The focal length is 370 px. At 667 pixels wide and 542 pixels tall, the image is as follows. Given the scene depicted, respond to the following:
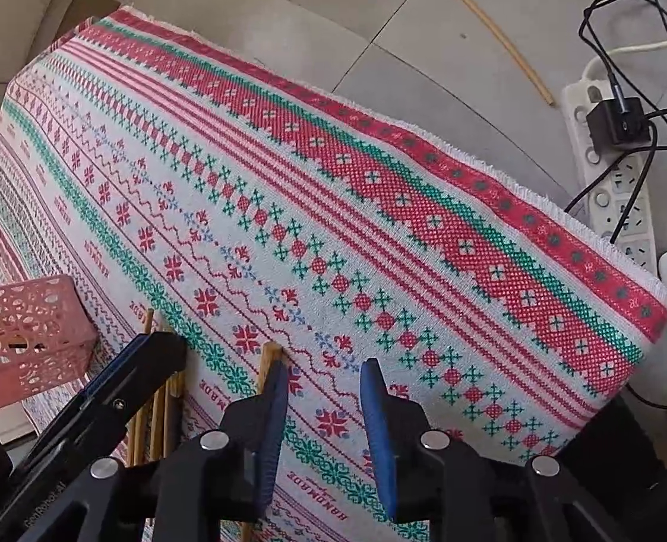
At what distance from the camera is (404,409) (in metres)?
0.092

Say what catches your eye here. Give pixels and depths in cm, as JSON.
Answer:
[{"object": "pink basket", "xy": [27, 344], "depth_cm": 19.2}, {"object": "table", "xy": [389, 222], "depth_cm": 13.7}]

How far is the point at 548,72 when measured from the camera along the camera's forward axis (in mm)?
304

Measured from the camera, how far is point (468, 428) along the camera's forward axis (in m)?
0.134

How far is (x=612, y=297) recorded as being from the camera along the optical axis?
0.112 metres

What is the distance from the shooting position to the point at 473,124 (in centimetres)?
35.2

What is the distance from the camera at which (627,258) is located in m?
0.112

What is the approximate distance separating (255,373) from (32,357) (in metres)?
0.175

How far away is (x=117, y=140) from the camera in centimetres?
20.0

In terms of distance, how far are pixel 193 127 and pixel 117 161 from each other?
7.8 centimetres

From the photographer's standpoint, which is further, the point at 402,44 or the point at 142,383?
the point at 402,44

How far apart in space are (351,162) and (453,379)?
0.314ft

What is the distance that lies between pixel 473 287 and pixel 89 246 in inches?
10.19

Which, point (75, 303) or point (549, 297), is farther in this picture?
point (75, 303)

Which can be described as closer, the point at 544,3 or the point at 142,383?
the point at 142,383

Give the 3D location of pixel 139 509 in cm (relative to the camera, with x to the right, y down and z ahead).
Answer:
(-4.3, 5.3, 6.0)

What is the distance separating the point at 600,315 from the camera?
0.114 metres

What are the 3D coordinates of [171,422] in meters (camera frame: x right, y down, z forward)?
(-0.106, 0.099, 0.210)
